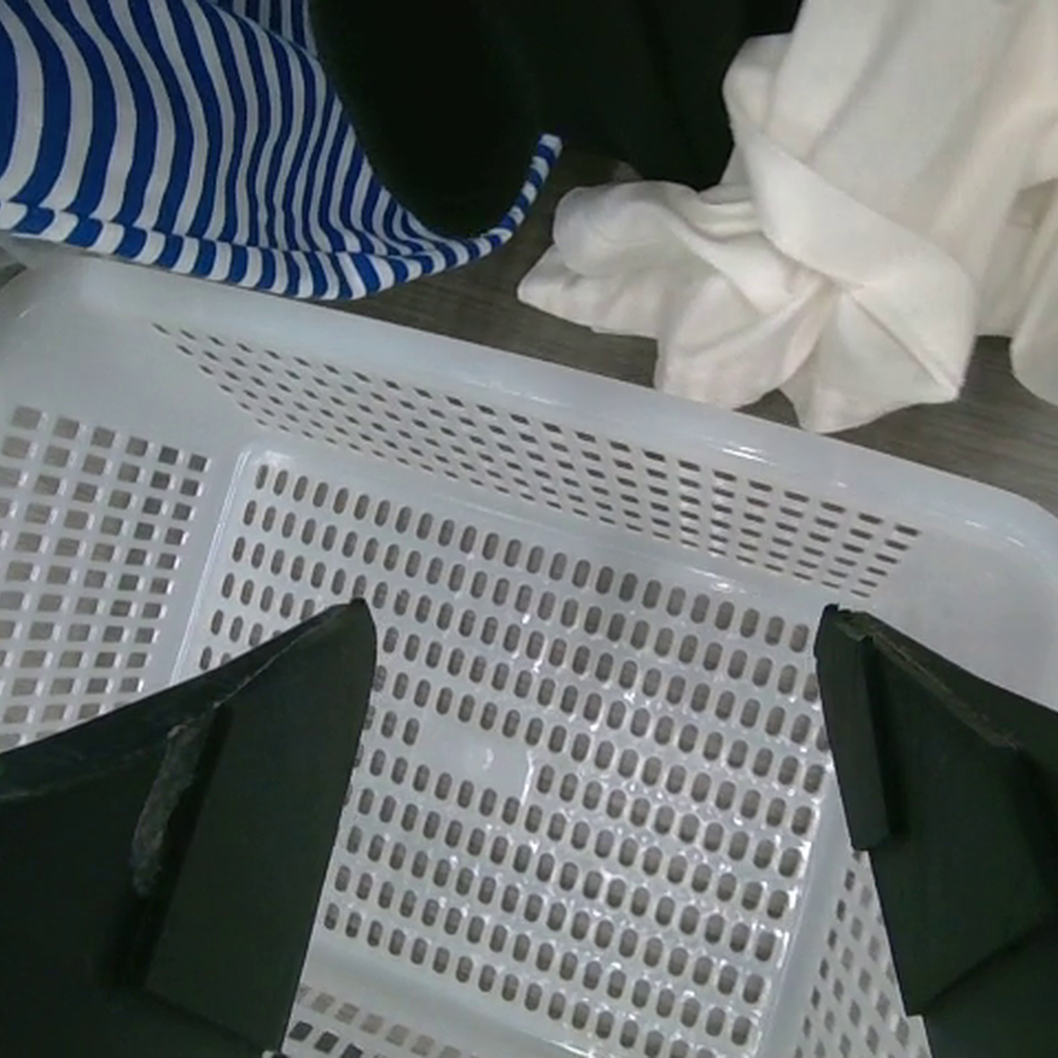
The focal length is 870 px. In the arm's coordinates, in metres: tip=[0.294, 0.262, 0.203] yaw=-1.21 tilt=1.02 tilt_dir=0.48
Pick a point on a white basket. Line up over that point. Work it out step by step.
White basket: at (596, 860)
Where the gripper would land: (690, 641)
Gap right in the picture ≈ -0.035 m
Gap up in the picture ≈ -0.082 m
Picture right, in the arm's axes = (cos(yaw), sin(yaw)) = (cos(-1.21), sin(-1.21)) = (0.353, -0.936)
Picture up, in the arm's axes = (-sin(yaw), cos(yaw)) = (0.936, 0.353)
Move = gap right × picture right + gap up × picture up = -0.035 × (0.353, -0.936) + (-0.082) × (0.936, 0.353) = (-0.089, 0.004) m
Target = tip + move = (0.294, 0.262) + (-0.089, 0.004) = (0.205, 0.266) m
Length of the move = √((-0.089)² + 0.004²) = 0.089 m
Lined up to begin with (within 0.02 m)? 0.089 ≥ 0.02, so no
